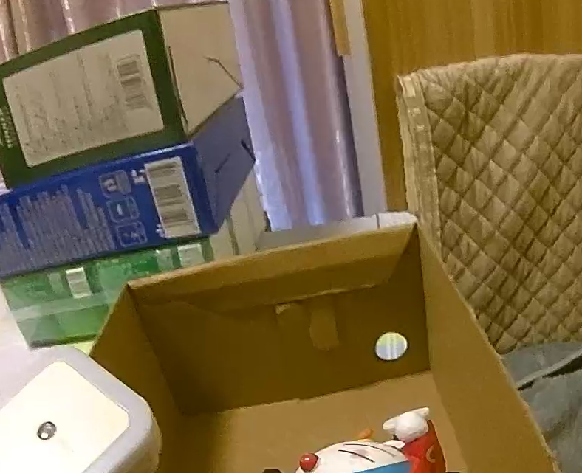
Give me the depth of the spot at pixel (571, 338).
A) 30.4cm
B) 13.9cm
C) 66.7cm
C
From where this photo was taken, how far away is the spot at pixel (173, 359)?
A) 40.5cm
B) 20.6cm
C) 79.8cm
A
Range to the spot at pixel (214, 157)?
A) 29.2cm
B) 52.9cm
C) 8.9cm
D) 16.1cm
B
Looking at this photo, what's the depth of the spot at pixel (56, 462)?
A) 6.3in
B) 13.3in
A
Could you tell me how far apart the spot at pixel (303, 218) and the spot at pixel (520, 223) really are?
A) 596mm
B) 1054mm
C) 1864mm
B
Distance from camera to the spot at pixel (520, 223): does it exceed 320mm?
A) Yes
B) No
A
